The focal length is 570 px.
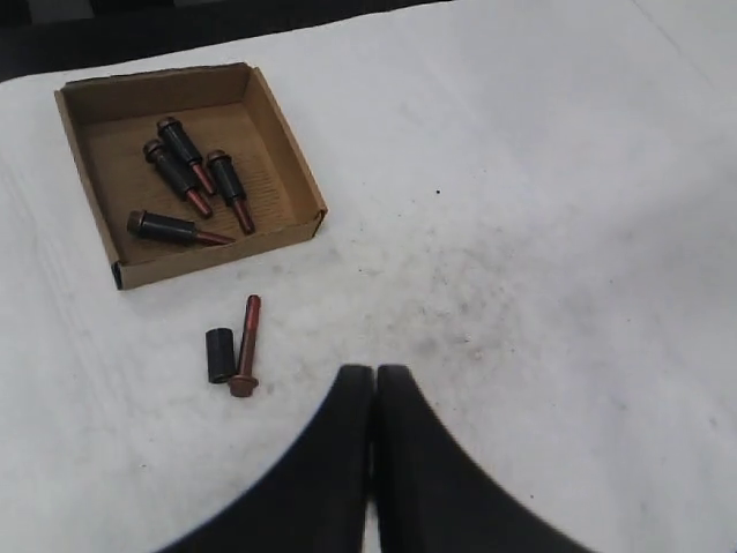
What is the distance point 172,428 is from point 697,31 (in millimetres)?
795

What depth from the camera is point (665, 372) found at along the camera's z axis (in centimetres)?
49.8

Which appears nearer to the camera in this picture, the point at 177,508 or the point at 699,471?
the point at 177,508

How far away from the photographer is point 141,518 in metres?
0.34

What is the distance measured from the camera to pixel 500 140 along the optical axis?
0.57 m

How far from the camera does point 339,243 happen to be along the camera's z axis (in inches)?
18.30

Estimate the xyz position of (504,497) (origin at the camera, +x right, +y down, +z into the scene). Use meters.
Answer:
(0.017, 0.027, 0.072)

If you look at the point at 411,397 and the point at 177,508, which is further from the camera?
the point at 177,508

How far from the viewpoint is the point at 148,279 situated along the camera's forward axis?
0.40m

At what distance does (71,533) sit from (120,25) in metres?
0.41

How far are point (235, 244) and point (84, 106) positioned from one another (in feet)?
0.53

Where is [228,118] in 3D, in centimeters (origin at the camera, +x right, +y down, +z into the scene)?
(-12.0, -13.6, 48.5)

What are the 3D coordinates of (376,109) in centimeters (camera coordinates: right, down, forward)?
(0.7, -16.1, 54.2)

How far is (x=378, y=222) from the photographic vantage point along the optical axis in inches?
19.09

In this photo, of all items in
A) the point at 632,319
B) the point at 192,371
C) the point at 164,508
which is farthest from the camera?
the point at 632,319

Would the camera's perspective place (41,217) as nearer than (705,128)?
Yes

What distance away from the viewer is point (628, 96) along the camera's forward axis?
0.66 metres

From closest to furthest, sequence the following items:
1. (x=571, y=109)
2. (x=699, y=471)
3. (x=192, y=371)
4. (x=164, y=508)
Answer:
(x=164, y=508) < (x=192, y=371) < (x=699, y=471) < (x=571, y=109)

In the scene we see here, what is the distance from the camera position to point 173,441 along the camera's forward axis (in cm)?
36.5

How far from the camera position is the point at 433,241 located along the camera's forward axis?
1.616 feet

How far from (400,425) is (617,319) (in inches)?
18.54

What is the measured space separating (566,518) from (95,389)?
33.2 cm

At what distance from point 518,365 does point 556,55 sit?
15.61 inches
